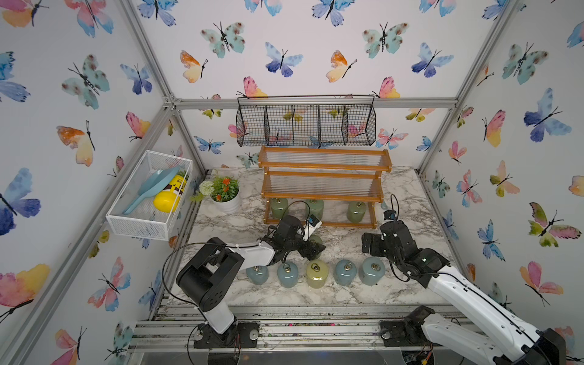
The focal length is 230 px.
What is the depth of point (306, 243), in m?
0.813
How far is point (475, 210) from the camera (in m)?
0.887
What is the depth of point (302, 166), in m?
0.851
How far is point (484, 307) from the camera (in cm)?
45.5
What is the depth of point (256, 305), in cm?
82.7
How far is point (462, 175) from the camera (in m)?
0.953
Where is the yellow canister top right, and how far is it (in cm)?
(317, 271), 80.1 cm
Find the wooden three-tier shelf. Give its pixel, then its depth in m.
(343, 187), 1.165 m
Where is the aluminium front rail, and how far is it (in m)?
(320, 327), 0.774 m
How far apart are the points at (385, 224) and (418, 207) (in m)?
0.547
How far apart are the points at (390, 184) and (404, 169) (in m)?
0.146
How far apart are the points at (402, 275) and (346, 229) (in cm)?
27.7
